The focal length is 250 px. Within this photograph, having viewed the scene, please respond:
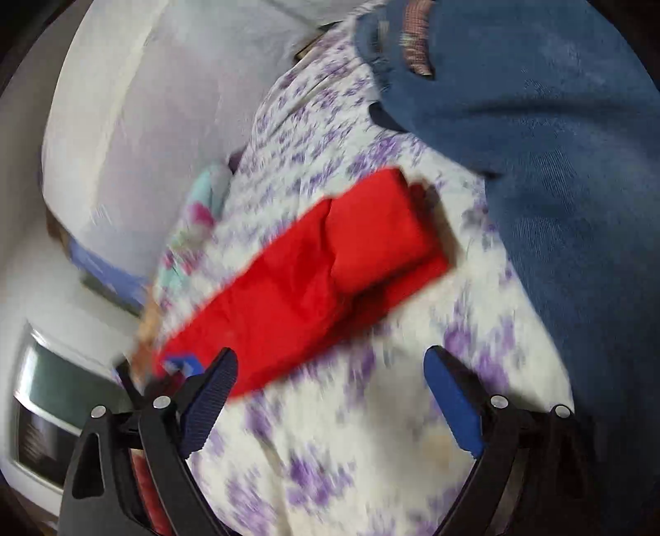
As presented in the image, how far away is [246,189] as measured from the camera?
659 mm

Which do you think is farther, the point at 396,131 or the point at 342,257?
the point at 396,131

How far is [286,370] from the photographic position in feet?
0.546

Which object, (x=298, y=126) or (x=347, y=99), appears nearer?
(x=347, y=99)

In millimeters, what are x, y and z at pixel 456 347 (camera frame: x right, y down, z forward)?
(50, 27, 90)

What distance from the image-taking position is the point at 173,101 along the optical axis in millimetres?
579

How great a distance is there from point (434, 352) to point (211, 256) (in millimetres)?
636

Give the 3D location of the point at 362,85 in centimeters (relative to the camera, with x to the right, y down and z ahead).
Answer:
(5.3, -33.1, 33.5)

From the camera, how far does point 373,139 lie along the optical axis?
0.219m

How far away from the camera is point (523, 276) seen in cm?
7.5

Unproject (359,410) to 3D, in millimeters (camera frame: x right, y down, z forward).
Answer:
(14, 63, 111)

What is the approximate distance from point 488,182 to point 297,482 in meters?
0.192

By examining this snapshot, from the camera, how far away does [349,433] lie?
0.109 meters

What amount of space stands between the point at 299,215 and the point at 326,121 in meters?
0.227

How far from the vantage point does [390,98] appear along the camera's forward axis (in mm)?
169

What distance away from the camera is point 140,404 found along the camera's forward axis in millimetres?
300

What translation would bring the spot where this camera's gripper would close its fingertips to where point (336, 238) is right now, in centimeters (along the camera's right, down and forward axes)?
(0.2, -5.8, 0.2)

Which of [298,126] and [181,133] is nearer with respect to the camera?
[298,126]

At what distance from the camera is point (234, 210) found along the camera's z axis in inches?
25.31

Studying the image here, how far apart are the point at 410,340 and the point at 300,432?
0.284 feet

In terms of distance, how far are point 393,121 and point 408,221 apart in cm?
15.7

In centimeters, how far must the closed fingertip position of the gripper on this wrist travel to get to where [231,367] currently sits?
5.4

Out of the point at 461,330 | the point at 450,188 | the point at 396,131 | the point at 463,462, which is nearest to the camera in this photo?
the point at 463,462

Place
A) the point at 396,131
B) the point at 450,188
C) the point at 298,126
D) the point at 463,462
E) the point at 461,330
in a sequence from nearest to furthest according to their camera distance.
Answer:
the point at 463,462, the point at 461,330, the point at 450,188, the point at 396,131, the point at 298,126

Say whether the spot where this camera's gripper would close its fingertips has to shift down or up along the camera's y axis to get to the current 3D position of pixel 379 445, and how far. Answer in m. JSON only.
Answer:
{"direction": "down", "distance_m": 0.036}

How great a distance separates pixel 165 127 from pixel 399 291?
3.295 ft

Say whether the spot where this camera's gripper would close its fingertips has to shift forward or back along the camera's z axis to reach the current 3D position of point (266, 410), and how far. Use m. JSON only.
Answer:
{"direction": "forward", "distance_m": 0.037}
